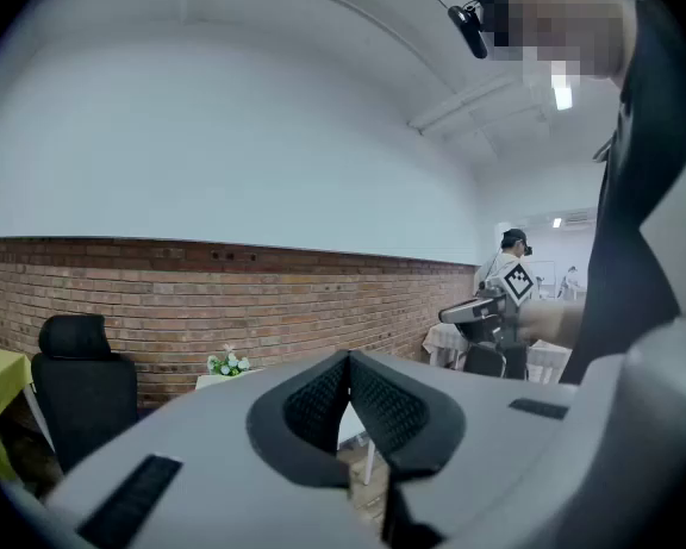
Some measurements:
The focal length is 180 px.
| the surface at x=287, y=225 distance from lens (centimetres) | 86.2 |
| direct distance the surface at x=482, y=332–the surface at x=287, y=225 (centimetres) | 87.5 |
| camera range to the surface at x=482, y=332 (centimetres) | 31.0 |
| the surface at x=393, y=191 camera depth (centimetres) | 128.8 |
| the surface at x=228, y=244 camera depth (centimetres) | 83.1 |
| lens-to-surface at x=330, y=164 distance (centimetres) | 98.3 |
